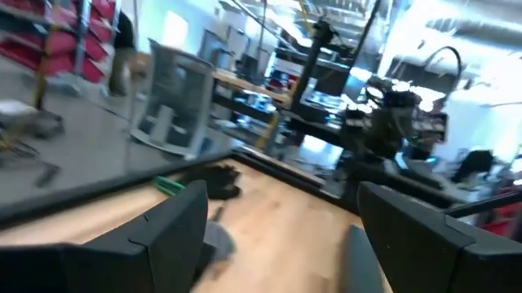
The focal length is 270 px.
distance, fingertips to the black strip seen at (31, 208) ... 15.1 in.
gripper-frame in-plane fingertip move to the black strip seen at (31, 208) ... 12.1 in to the left; 5.1 in down.
